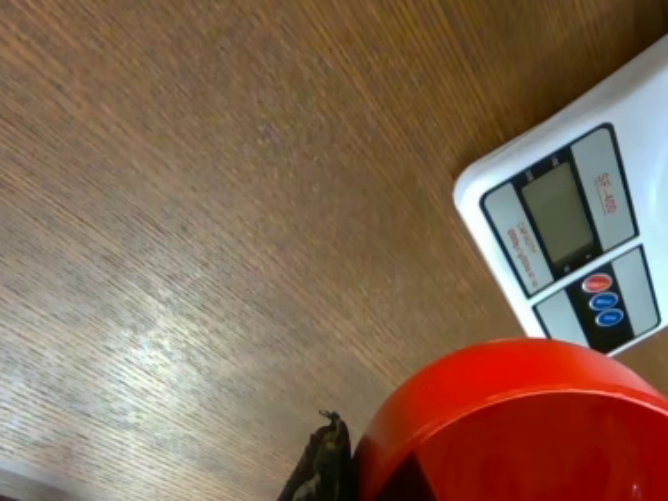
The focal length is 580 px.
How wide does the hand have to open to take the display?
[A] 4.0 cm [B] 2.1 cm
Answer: [B]
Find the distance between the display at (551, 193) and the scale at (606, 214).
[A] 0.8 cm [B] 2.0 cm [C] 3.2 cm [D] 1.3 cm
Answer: [C]
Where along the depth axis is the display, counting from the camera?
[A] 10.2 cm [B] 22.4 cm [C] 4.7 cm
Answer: [B]
